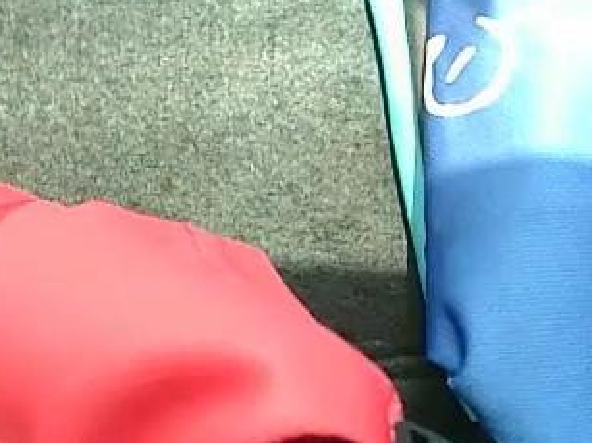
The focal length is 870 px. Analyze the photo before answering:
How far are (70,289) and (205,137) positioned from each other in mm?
139

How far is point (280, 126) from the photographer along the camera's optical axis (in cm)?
28.6

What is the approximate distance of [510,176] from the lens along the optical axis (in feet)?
0.696

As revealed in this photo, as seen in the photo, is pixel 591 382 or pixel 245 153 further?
pixel 245 153

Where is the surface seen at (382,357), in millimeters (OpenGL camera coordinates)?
(27, -43, -275)

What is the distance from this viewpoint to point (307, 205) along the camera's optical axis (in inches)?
11.14

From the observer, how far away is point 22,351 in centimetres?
15.5

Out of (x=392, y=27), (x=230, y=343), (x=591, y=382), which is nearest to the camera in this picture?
(x=230, y=343)

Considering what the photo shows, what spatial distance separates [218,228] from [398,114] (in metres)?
0.067

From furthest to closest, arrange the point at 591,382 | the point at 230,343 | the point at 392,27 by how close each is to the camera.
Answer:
the point at 392,27, the point at 591,382, the point at 230,343

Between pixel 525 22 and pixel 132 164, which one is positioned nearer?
pixel 525 22

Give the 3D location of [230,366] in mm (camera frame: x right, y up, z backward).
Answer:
(-10, -23, -137)

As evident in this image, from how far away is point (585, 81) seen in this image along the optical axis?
8.47 inches

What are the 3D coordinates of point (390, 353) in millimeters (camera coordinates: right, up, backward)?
(30, -42, -275)

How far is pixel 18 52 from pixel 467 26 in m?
0.148

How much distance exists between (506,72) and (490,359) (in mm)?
72

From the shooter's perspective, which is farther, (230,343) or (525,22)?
(525,22)

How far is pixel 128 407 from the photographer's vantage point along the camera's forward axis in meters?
0.145

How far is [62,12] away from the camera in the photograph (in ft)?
0.970

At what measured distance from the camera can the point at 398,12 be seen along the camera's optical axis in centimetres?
27.7

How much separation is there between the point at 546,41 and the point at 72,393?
5.59 inches

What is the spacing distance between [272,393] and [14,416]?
0.052 m

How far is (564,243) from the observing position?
208 mm
